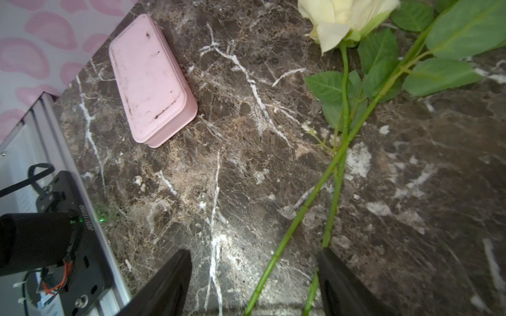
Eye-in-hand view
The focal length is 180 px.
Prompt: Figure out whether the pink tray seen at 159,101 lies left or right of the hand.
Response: Left.

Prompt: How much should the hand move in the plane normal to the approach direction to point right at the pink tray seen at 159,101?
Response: Left by 11.8 centimetres and up by 4.8 centimetres.

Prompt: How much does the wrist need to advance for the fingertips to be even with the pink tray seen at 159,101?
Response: 16.7 centimetres.

